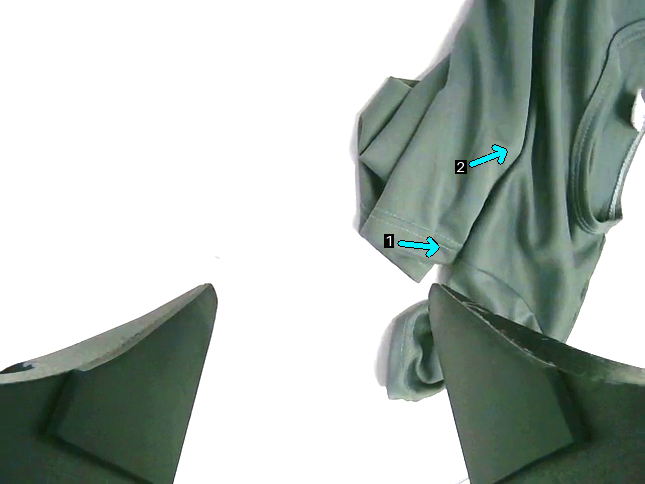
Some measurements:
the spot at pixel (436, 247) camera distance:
279 millimetres.
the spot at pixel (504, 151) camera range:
261 millimetres.
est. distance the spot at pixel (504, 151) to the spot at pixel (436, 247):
77 millimetres.
